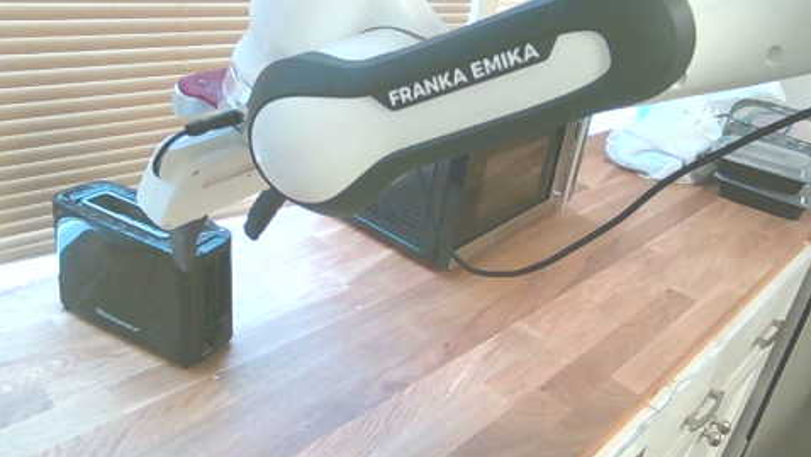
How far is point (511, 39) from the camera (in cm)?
32.4
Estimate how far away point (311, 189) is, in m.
0.39
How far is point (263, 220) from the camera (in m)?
0.67
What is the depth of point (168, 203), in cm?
50.2
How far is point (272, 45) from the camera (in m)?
0.47
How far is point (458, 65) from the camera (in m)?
0.34
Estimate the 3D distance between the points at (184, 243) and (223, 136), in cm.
12.7
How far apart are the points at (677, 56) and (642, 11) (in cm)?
2.7
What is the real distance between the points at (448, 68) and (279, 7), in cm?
16.7
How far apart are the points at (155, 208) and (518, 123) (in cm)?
30.7
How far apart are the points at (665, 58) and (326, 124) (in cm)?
17.7
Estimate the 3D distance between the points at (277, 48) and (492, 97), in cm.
19.4
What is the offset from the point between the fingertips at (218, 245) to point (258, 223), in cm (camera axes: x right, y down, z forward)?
3.5, -2.1, 1.8
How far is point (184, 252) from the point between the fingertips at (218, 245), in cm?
6.1
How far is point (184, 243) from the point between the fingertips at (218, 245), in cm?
6.9
